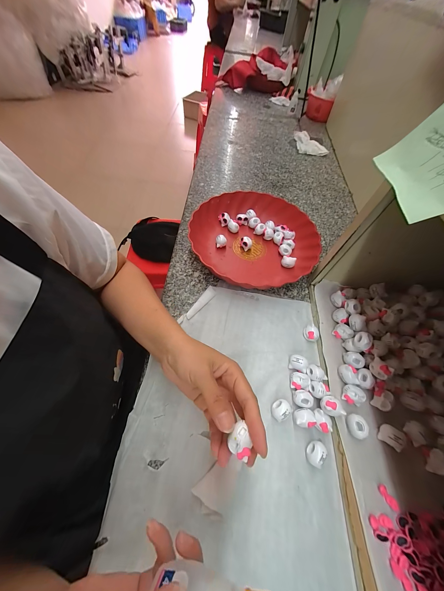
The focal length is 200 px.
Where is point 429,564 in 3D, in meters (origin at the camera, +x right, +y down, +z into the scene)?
(0.196, 0.255, 0.187)

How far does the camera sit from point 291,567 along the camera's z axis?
19.1cm

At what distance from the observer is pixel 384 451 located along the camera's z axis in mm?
237

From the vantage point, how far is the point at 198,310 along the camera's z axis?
0.33 m

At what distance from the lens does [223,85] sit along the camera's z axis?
1.01 metres

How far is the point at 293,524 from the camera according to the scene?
0.21m

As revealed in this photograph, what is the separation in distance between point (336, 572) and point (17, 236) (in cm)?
42.5

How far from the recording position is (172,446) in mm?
236

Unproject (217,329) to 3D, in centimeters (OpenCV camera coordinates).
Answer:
(-0.8, 5.5, 31.5)

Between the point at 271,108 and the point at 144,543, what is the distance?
4.255 ft

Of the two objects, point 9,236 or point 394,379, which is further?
point 394,379

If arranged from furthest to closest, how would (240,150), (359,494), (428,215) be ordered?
(240,150), (359,494), (428,215)

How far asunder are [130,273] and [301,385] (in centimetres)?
30.4

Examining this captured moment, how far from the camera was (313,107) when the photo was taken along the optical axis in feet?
2.62

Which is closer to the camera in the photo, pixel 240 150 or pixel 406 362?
pixel 406 362

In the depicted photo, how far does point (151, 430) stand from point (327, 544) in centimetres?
21.9

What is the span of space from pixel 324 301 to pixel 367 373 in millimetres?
118

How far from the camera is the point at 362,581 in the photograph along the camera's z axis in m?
0.18

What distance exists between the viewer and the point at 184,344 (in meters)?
0.21

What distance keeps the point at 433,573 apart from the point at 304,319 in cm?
27.1

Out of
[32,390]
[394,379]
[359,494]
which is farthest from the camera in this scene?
[394,379]

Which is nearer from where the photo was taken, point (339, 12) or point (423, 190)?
point (423, 190)

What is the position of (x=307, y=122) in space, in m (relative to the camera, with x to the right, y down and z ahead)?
(0.350, -0.711, 0.814)
